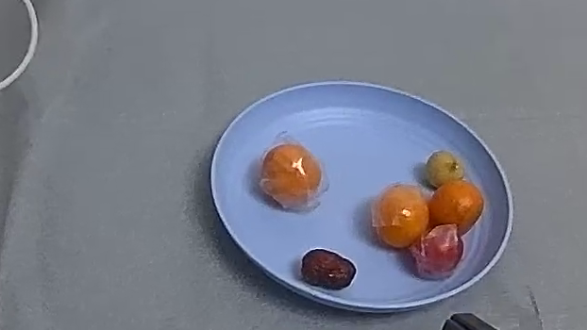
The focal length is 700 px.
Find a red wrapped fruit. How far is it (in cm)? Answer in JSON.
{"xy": [437, 250], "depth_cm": 39.7}
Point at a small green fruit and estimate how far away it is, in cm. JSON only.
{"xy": [444, 166], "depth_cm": 45.5}
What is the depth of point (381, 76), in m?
0.556
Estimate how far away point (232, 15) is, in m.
0.618
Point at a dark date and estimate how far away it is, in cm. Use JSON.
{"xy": [327, 269], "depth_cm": 39.9}
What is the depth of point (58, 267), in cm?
42.0
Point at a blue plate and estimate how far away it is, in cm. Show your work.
Location: (334, 124)
Edges: (212, 198), (511, 198)
Apparent span = 511 - 212 = 299 px
Actual span ~ 19.6 cm
Distance = focal length * actual span / apparent span = 700 * 19.6 / 299 = 45.9 cm
